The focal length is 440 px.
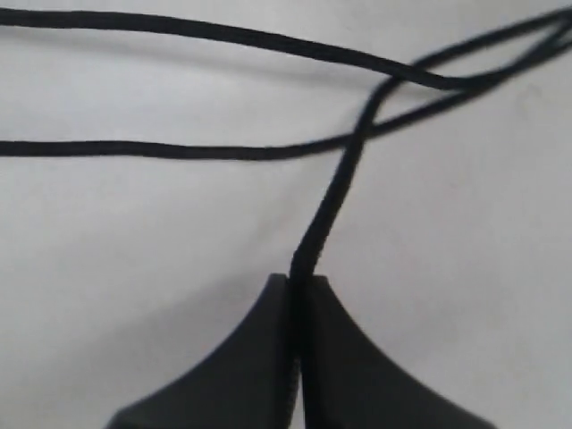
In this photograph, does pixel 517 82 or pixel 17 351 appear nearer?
pixel 17 351

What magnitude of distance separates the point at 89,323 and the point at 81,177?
6.5cm

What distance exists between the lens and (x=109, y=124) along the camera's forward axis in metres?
0.194

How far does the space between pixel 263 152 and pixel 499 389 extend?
0.641ft

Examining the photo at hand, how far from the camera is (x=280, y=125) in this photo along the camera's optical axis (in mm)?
213

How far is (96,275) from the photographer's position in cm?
19.7

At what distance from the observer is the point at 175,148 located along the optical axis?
20.0cm

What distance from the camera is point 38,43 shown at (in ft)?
0.607

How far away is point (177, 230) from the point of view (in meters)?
0.205

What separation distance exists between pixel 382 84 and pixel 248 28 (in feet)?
0.236

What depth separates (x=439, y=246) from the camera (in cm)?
24.1

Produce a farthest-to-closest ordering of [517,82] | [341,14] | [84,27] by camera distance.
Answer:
1. [517,82]
2. [341,14]
3. [84,27]

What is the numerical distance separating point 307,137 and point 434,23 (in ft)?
0.294

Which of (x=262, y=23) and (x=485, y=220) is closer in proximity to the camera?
(x=262, y=23)

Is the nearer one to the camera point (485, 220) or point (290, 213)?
point (290, 213)

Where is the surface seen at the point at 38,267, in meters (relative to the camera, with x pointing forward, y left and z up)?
(0.191, 0.106, -0.030)

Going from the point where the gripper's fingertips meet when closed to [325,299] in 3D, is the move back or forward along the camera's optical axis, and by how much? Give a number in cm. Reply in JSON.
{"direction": "back", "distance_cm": 1.9}

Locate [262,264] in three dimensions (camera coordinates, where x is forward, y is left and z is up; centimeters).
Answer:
(21.7, 1.1, -3.3)

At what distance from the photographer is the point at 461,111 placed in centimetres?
23.7

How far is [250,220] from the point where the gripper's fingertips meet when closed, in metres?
0.098

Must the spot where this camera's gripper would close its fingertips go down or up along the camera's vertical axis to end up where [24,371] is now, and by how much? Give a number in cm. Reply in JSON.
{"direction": "down", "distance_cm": 4.1}

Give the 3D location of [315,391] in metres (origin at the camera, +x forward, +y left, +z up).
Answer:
(0.078, -0.005, -0.034)

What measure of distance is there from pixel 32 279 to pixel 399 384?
176 millimetres

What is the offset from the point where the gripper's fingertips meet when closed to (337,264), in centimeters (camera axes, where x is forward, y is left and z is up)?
(10.7, -2.5, 0.0)

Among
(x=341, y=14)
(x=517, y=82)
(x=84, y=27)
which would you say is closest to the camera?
(x=84, y=27)

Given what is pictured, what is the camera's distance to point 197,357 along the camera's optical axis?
0.211 meters

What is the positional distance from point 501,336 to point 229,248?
0.549ft
